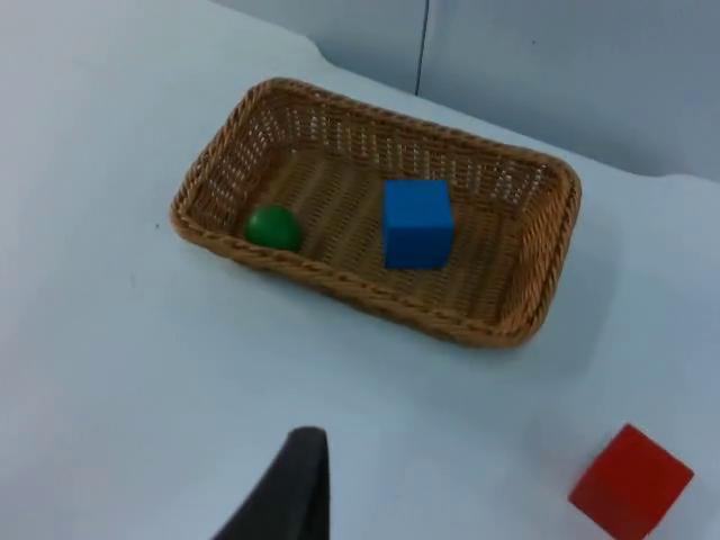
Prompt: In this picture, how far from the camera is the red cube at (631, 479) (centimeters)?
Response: I'd estimate 41.5 cm.

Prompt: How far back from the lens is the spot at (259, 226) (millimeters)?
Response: Estimated at 525 mm.

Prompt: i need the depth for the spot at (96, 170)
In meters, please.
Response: Approximately 0.626 m.

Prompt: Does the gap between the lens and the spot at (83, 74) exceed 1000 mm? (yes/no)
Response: no

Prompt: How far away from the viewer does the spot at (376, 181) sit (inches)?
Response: About 24.0 in from the camera.

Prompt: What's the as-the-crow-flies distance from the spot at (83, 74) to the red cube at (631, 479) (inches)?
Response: 24.8 in

